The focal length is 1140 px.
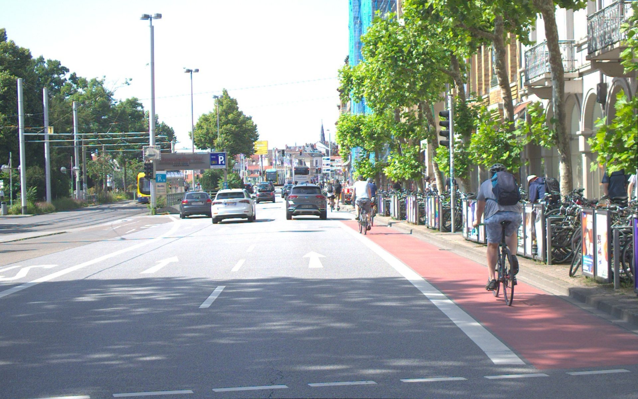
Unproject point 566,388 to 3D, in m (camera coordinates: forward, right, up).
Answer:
(8.38, 1.84, -1.41)

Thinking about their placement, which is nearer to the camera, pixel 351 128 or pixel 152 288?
pixel 152 288

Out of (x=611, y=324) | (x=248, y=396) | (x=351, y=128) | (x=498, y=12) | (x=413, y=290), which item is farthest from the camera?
(x=351, y=128)

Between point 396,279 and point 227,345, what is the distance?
715 cm

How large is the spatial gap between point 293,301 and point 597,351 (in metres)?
4.94

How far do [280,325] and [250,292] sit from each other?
3.71 meters

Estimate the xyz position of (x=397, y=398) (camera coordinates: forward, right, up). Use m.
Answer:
(7.81, 0.55, -1.38)

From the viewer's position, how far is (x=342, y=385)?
8337 mm

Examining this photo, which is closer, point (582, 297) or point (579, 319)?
point (579, 319)

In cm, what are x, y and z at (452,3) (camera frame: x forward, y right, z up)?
(2238, 266, 374)

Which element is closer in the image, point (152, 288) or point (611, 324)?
point (611, 324)

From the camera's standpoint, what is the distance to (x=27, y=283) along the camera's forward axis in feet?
60.4

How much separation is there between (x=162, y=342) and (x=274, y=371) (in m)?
2.12

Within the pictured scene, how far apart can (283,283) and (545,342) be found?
668 centimetres

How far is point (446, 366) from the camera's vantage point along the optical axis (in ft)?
30.7

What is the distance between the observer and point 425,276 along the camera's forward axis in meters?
18.0

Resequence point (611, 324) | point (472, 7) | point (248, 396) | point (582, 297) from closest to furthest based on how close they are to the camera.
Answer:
point (248, 396), point (611, 324), point (582, 297), point (472, 7)

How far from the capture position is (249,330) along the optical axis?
1151 cm

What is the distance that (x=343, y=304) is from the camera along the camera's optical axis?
13.8 m

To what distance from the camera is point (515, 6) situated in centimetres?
2851

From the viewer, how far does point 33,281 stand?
1877 centimetres

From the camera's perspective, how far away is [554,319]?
12.3 meters

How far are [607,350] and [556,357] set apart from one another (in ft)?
2.43
